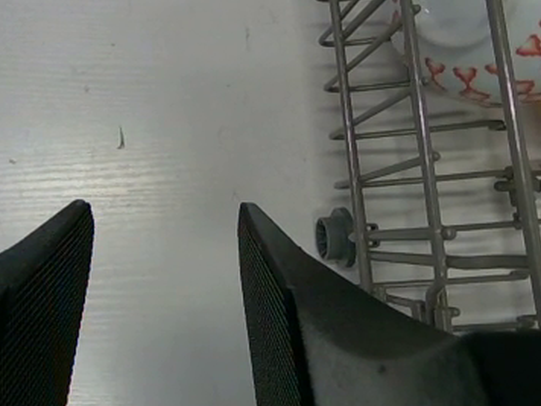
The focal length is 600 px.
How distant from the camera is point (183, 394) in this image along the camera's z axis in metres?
0.365

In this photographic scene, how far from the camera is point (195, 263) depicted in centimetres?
37.3

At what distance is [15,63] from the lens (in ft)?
1.185

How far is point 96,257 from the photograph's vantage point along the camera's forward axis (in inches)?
14.25

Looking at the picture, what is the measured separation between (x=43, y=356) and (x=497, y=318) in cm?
35.9

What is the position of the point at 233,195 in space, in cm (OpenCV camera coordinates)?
(-2.4, -0.5, 38.2)

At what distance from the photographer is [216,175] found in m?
0.381

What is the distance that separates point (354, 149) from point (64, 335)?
0.264 meters

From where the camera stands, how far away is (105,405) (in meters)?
0.356

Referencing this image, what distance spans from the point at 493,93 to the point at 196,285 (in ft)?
0.652

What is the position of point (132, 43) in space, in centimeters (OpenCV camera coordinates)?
(-9.0, -10.5, 37.7)

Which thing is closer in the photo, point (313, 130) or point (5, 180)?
point (5, 180)

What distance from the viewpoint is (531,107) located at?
0.413m

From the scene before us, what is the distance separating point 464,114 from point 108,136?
0.235 metres

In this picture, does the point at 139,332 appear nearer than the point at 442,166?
Yes

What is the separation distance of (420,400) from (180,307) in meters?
0.333

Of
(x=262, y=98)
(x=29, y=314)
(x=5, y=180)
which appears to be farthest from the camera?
(x=262, y=98)

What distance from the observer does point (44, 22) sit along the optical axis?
36.7 centimetres

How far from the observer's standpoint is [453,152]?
409 millimetres

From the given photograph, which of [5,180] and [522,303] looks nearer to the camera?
[5,180]

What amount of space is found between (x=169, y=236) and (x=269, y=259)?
272mm

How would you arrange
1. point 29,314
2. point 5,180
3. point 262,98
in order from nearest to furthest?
point 29,314 → point 5,180 → point 262,98

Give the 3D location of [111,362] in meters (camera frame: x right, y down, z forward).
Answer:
(-0.096, 0.096, 0.359)
